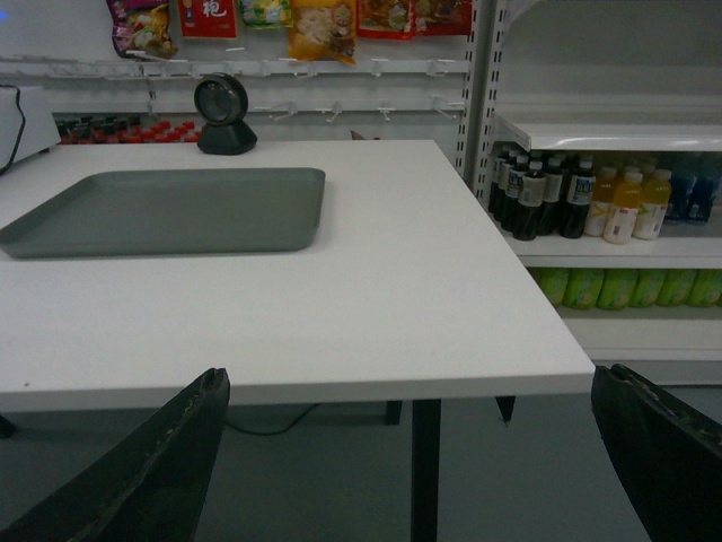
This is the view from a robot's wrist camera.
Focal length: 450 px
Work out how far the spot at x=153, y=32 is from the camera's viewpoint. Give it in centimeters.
113 centimetres
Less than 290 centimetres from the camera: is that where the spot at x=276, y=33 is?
yep
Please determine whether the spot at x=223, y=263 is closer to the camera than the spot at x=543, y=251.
yep
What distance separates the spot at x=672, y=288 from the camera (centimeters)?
136 centimetres
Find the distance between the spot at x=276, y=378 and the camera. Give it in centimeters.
31 centimetres
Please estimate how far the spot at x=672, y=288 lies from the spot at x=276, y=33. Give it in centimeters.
136 centimetres
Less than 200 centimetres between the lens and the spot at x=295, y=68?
yep
